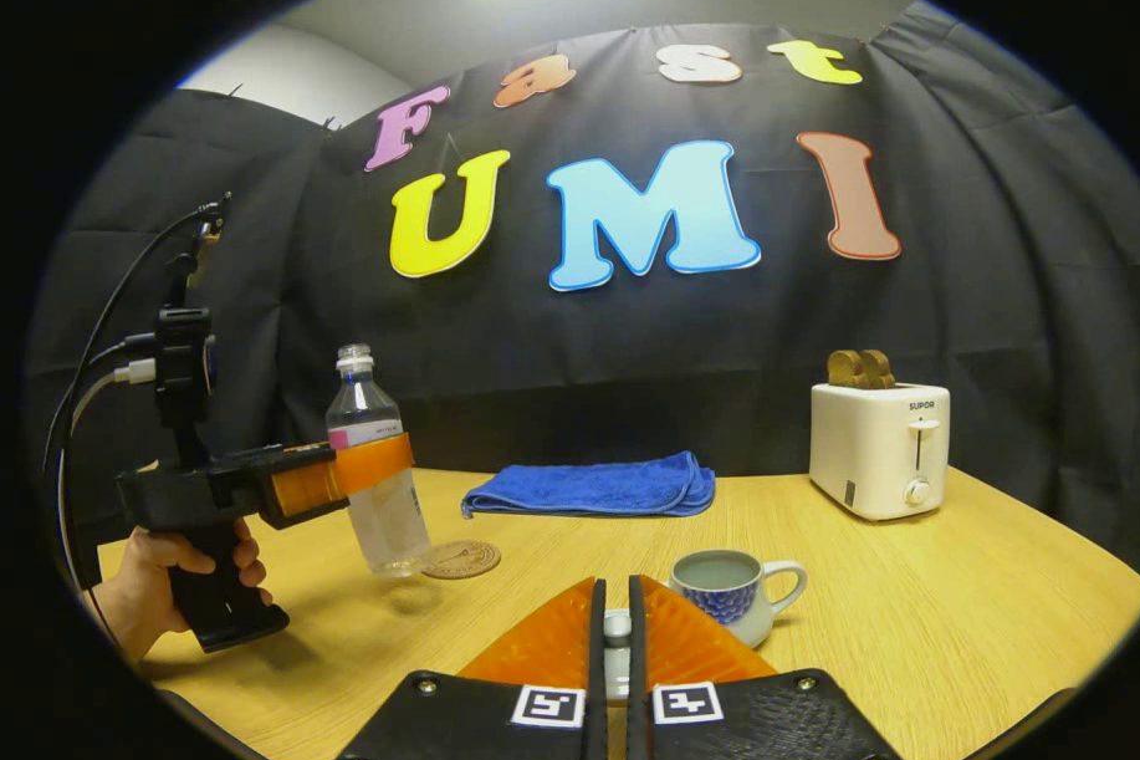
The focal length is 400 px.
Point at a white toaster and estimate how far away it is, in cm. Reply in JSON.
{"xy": [880, 447], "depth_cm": 34.9}
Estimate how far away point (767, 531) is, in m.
0.399
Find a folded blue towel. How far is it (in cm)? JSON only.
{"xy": [592, 486], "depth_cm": 56.4}
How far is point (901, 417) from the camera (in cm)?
33.4
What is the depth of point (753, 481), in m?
0.593
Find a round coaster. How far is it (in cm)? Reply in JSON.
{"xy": [459, 559], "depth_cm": 36.2}
